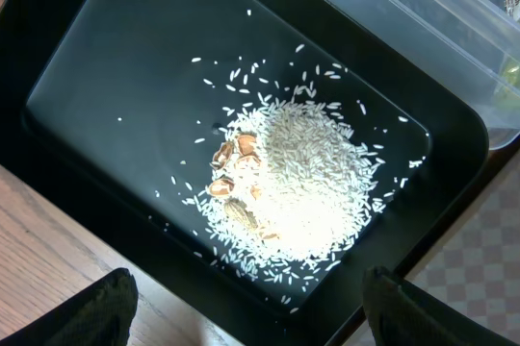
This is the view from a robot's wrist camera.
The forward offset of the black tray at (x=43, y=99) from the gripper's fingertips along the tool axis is 15.3 cm.
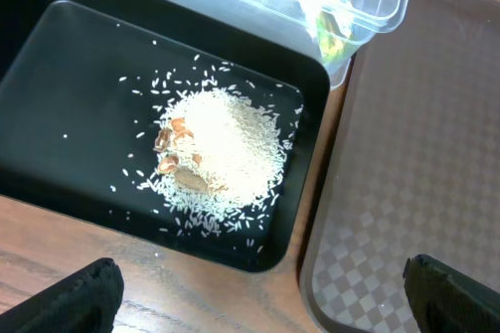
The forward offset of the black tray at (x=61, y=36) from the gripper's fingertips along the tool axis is 23.0 cm.
